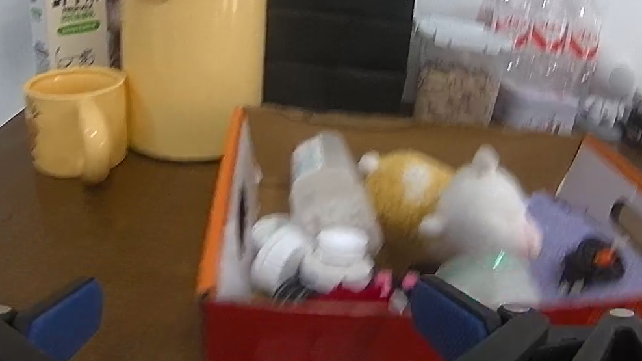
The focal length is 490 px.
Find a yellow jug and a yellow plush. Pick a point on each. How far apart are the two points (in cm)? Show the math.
Yellow jug: at (197, 19), depth ~ 39.7 cm
Yellow plush: at (411, 188), depth ~ 29.7 cm
Gap across the image ~ 20.2 cm
Depth gap = 39.7 - 29.7 = 10.0 cm
Total distance = sqrt(gap across the image**2 + depth gap**2) = sqrt(20.2**2 + 10.0**2) = 22.5 cm
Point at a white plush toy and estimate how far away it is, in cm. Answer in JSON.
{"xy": [483, 214], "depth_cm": 22.1}
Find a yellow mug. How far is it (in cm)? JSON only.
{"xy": [77, 129], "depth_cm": 38.3}
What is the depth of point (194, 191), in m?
0.401
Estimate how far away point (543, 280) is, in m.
0.263
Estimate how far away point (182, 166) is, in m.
0.443
